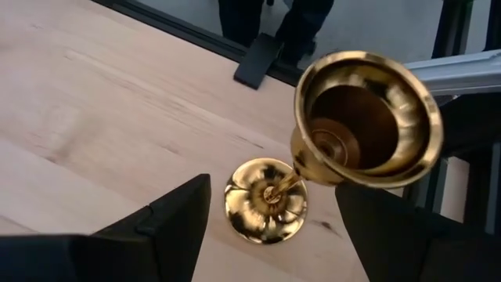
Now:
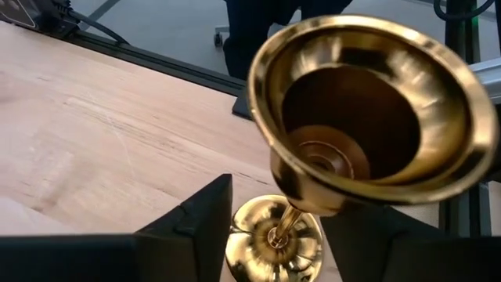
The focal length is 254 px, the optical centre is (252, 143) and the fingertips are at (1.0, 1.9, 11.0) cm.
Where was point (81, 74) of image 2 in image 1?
[80, 25]
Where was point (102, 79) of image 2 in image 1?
[102, 33]
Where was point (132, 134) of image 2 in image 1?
[136, 93]
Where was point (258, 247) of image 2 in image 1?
[254, 201]
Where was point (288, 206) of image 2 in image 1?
[290, 172]
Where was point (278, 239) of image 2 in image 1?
[272, 196]
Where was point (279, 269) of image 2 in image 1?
[269, 219]
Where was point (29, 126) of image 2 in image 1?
[32, 78]
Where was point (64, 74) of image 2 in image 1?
[62, 24]
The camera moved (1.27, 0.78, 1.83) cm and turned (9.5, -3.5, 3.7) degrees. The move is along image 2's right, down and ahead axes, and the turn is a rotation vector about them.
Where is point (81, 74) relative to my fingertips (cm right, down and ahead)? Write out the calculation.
Match in image 1: (80, 25)
Lens distortion: small
With the camera's turn undone = (80, 25) rotated by (-9.5, 3.5, -3.7) degrees = (105, 86)
Parallax in x = 105 - 81 = 24 px
Pixels from centre = 105 - 252 = -147 px
Depth = (focal length * move right - pixels from centre * move ahead) / parallax = (254 * 1.27 - (-147) * 1.83) / 24 = (322.58 - (-269.01)) / 24 = 591.59 / 24 = 24.6 cm
Right of the camera ≈ -16.7 cm
Down from the camera ≈ -6.8 cm
Offset = (right, down, depth) - fingertips = (-16.7, -6.8, 24.6) - (1.0, 1.9, 11.0) = (-17.7, -8.7, 13.6) cm
Between the fingers? no
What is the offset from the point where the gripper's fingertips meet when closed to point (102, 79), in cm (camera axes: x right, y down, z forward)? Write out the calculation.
Match in image 1: (102, 33)
Lens distortion: small
With the camera's turn undone = (102, 33) rotated by (-9.5, 3.5, -3.7) degrees = (124, 91)
Parallax in x = 124 - 102 = 22 px
Pixels from centre = 124 - 252 = -128 px
Depth = (focal length * move right - pixels from centre * move ahead) / parallax = (254 * 1.27 - (-128) * 1.83) / 22 = (322.58 - (-234.24)) / 22 = 556.82 / 22 = 25.3 cm
Right of the camera ≈ -15.1 cm
Down from the camera ≈ -6.4 cm
Offset = (right, down, depth) - fingertips = (-15.1, -6.4, 25.3) - (1.0, 1.9, 11.0) = (-16.1, -8.3, 14.3) cm
Between the fingers? no
